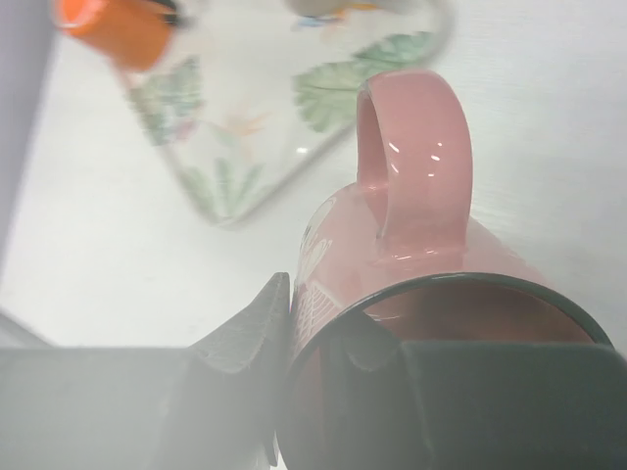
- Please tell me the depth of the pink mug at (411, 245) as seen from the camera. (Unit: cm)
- 8.4 centimeters.
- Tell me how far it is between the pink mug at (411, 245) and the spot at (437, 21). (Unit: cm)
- 31.3 centimeters.
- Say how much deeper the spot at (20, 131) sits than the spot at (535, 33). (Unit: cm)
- 28.3 centimeters.
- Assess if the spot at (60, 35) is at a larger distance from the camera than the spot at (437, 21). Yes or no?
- Yes.
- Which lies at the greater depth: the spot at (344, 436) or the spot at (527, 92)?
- The spot at (527, 92).
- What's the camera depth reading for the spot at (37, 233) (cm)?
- 53.7 centimeters.
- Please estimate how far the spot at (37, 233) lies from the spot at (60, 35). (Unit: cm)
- 28.3 centimeters.
